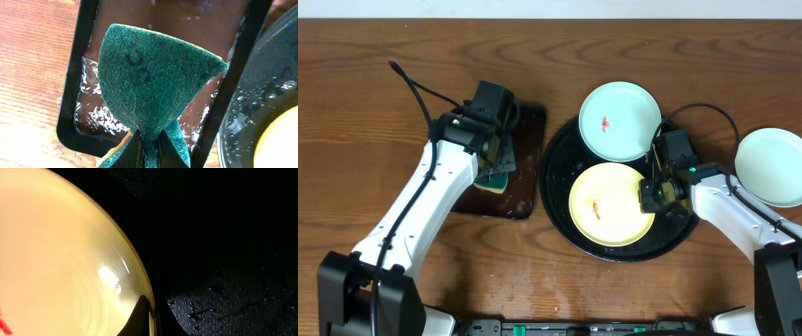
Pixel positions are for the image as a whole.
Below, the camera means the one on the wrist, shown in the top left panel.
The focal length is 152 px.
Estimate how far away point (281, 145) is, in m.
0.213
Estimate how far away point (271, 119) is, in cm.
20.6
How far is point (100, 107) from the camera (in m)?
0.210
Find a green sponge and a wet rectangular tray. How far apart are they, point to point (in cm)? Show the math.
Green sponge: pixel (153, 80), depth ≈ 8.0 cm
Wet rectangular tray: pixel (74, 74), depth ≈ 18.3 cm
Gap across the image ≈ 9.5 cm
Depth gap = 18.3 - 8.0 = 10.3 cm
Distance = sqrt(gap across the image^2 + depth gap^2) = sqrt(9.5^2 + 10.3^2) = 14.0 cm
